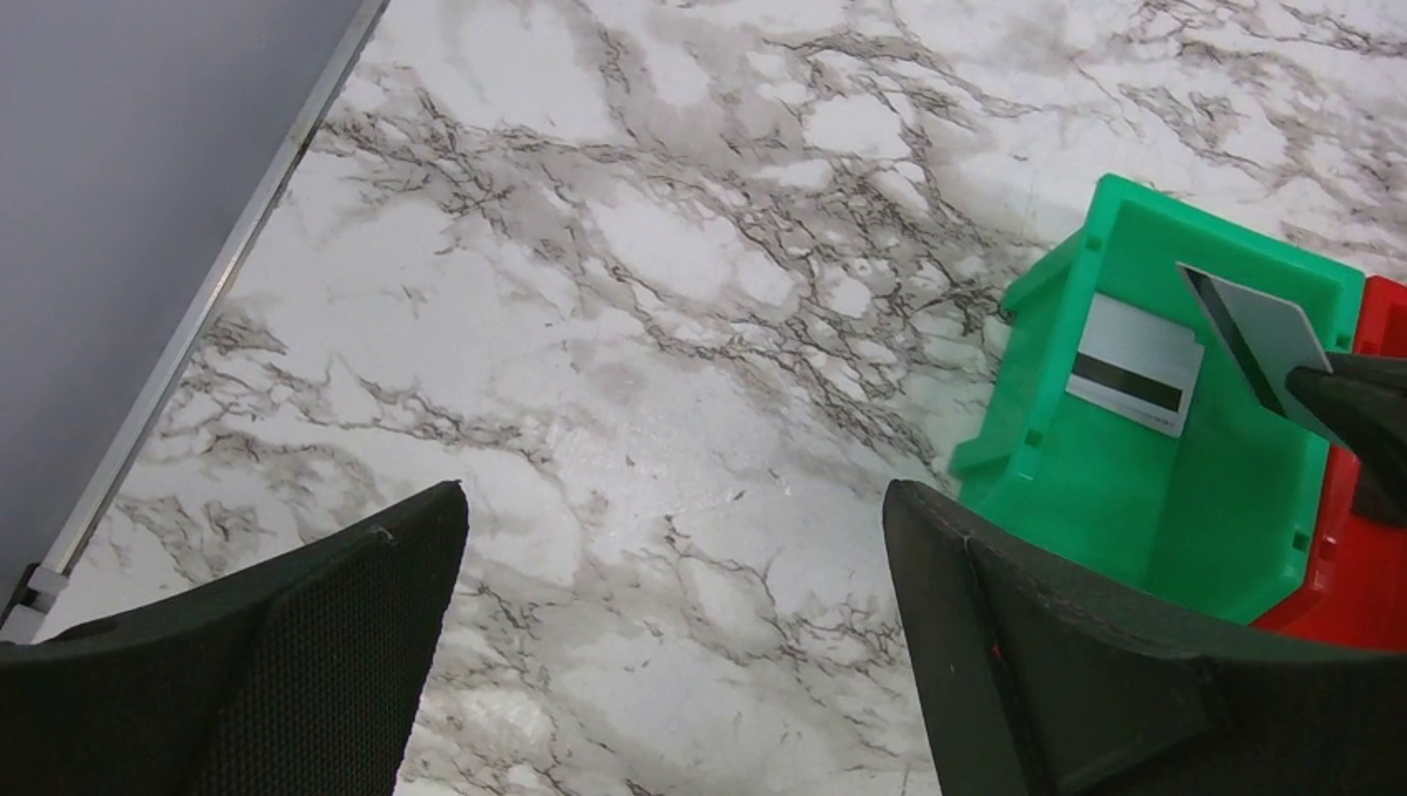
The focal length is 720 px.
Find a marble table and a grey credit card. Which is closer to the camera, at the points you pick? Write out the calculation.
Marble table: pixel (664, 249), depth: about 37.2 cm
Grey credit card: pixel (1255, 324), depth: about 24.8 cm
Comparison: 24.8 < 37.2
Closer: grey credit card
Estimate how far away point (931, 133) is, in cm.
39.3
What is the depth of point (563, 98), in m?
0.386
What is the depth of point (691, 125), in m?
0.387
